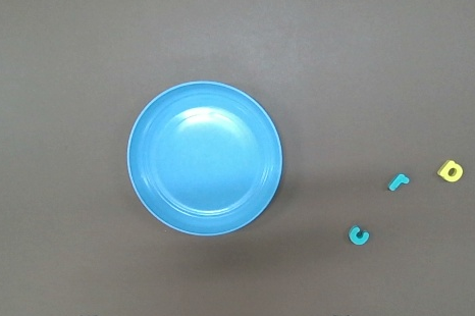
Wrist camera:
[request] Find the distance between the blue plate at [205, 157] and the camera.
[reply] 518 millimeters
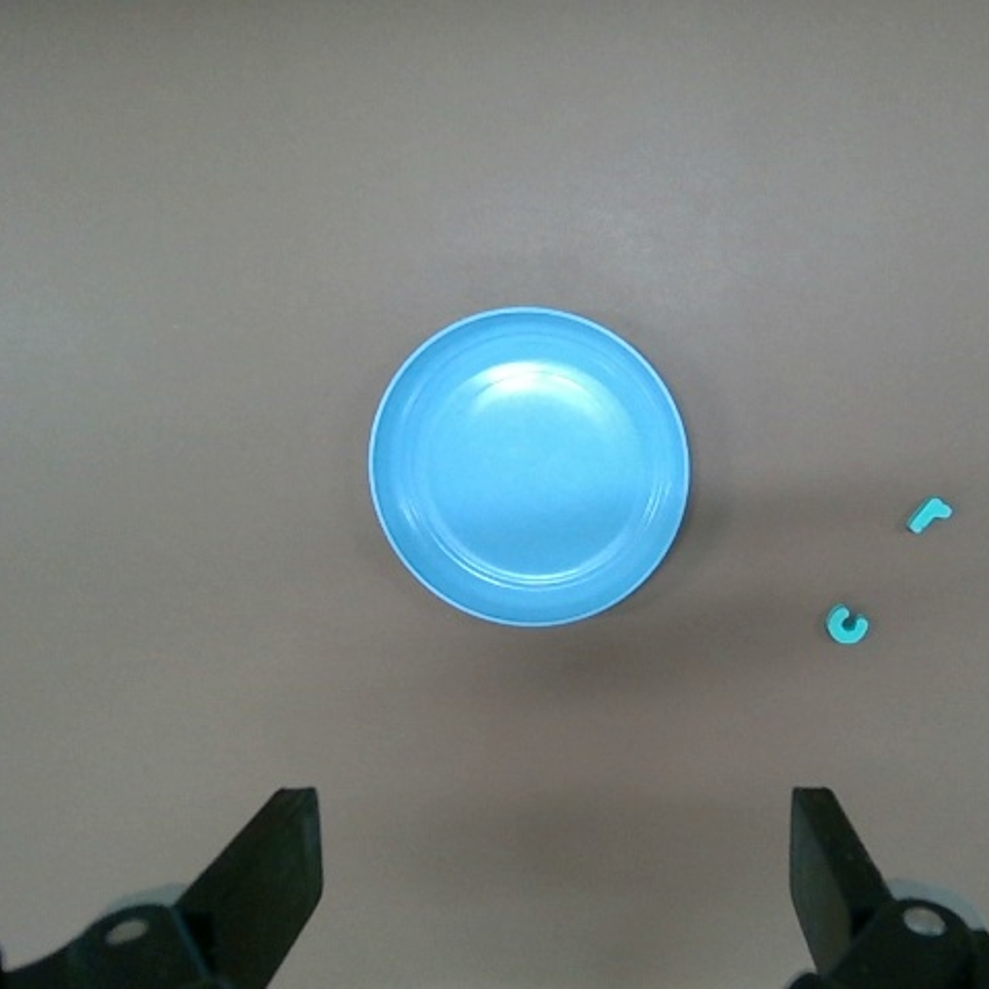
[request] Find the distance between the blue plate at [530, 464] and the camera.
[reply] 506 millimeters
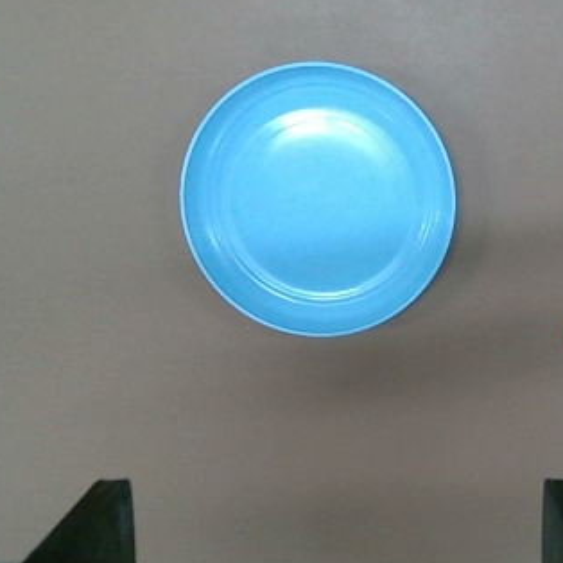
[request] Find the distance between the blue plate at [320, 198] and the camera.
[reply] 512 millimeters
